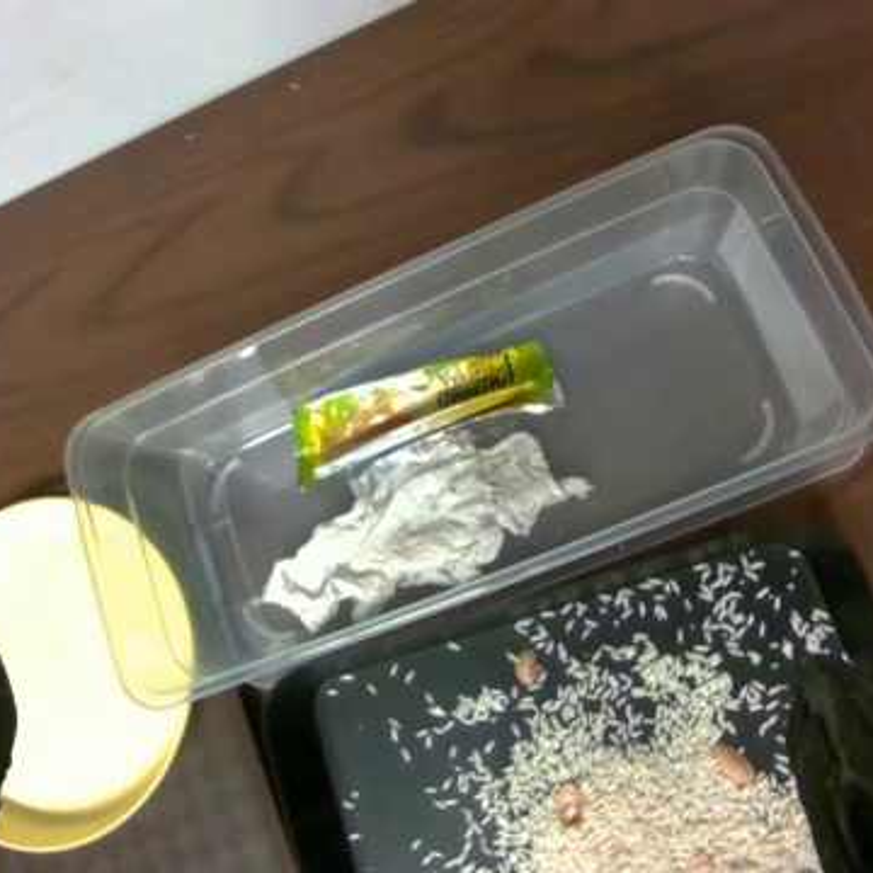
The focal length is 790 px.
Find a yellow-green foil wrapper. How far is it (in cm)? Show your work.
Location: (374, 415)
Opposite edges: (296, 446), (548, 366)
Size in pixels = sqrt((548 - 296)^2 + (446 - 366)^2) = 264 px
Actual size: about 13.3 cm
Distance from the camera = focal length * actual size / size in pixels = 790 * 13.3 / 264 = 39.8 cm
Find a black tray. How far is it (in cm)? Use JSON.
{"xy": [297, 748], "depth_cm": 39.9}
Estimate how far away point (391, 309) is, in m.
0.378
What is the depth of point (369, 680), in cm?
39.7
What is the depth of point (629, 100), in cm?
41.7
